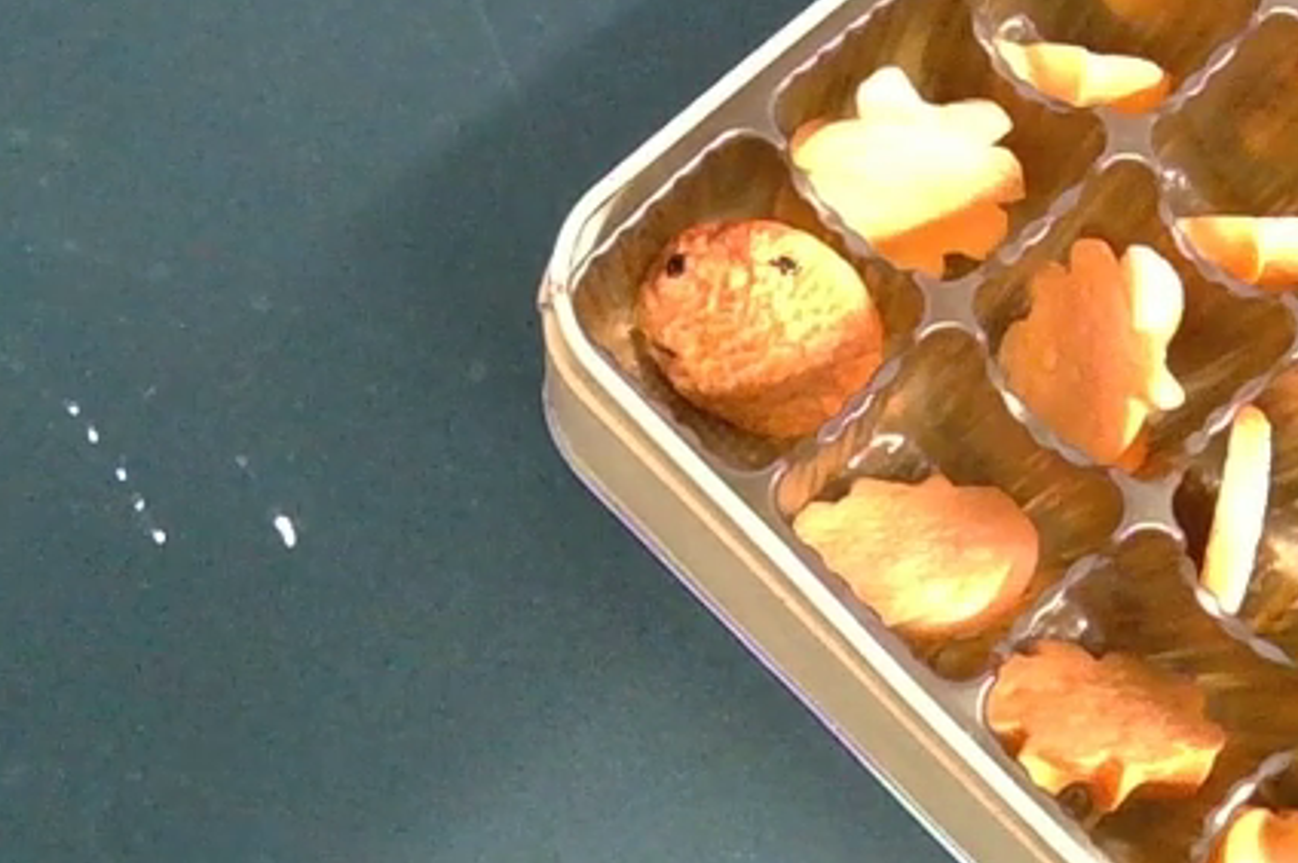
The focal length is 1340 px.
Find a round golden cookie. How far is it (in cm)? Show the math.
Position in the image: (760, 328)
Edges: (686, 397), (835, 247)
Size in pixels = sqrt((835 - 686)^2 + (397 - 247)^2) = 211 px
Actual size: about 3.5 cm
Depth = focal length * actual size / size in pixels = 1340 * 3.5 / 211 = 22.2 cm
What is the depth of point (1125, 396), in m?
0.217
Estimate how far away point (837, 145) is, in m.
0.216
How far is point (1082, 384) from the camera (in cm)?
22.2
